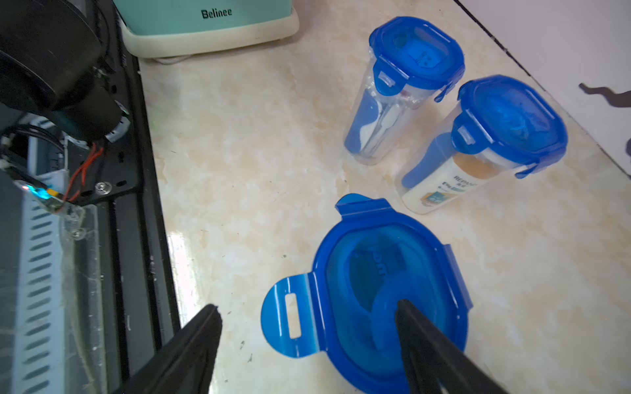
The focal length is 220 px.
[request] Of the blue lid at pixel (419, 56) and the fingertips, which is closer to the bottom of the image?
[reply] the fingertips
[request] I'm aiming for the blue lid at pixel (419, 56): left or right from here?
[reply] right
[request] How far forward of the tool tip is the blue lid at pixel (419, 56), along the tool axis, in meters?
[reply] about 0.168 m
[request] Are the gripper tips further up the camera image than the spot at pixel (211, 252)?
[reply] no
